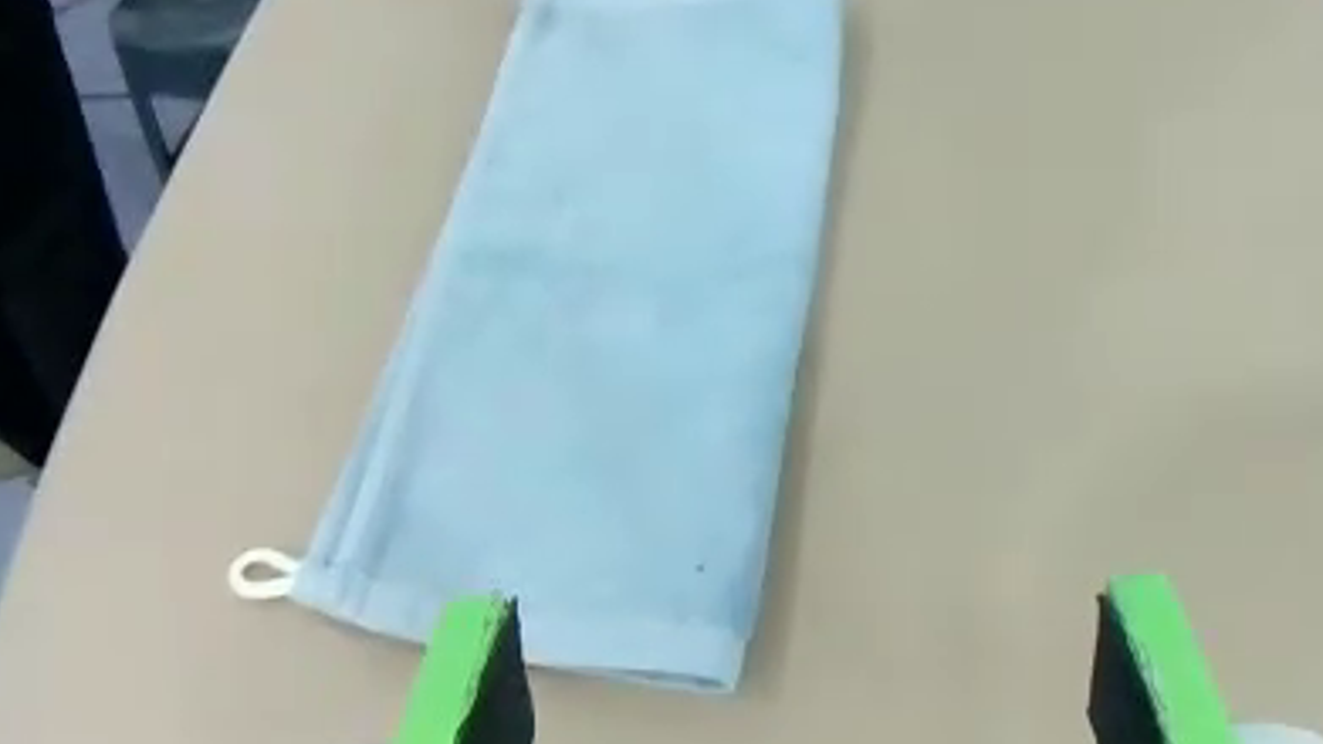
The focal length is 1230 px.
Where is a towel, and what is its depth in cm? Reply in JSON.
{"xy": [566, 448], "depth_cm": 47.2}
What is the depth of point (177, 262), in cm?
53.1
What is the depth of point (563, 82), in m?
0.587
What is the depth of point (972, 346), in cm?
49.9
